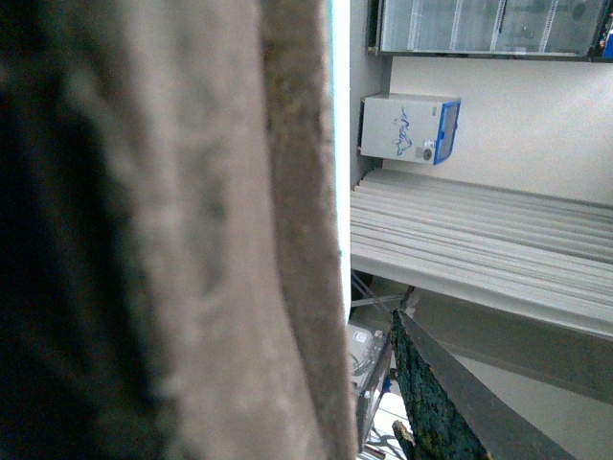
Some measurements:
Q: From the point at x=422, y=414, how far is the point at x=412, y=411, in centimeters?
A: About 0.5 centimeters, straight-line.
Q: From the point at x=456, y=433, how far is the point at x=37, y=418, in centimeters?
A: About 6.6 centimeters, straight-line.
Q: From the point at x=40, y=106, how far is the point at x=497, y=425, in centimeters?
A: About 8.4 centimeters, straight-line.
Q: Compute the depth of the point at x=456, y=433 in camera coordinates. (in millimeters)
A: Looks like 66 millimeters.
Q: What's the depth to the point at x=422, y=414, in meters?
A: Estimated at 0.077 meters.
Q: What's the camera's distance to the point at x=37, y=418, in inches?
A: 2.2 inches from the camera.
